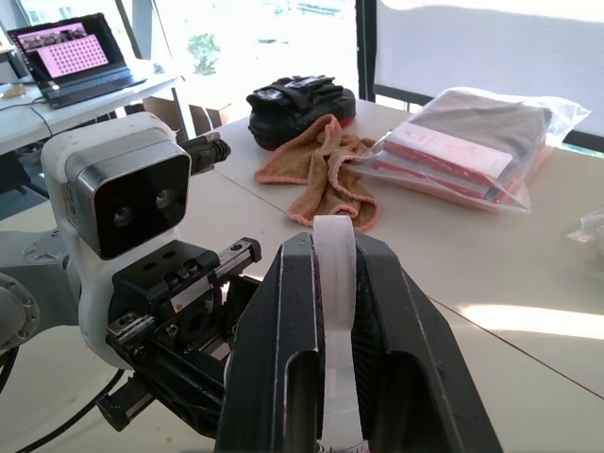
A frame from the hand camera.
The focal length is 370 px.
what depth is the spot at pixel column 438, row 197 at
About 51.7 centimeters.

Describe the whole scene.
A bright room with large windows has a pale table where a black gripper is holding a slim white object, next to a white and black robot arm. Further back on the table are a black bundled item, a crumpled orange-brown cloth and a clear plastic bag with red and white items inside. An open laptop sits on another table at the upper left.

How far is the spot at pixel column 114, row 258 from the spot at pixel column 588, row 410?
It comes to 34.1 centimeters.

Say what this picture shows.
A dark gripper holds a slender white object above a pale table, with another robot arm on the left and a cloth and a clear plastic bag behind.

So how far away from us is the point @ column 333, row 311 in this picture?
Looks like 8.5 centimeters.

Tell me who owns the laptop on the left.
Can't tell from the photo.

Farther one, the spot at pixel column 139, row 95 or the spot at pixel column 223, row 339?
The spot at pixel column 139, row 95.

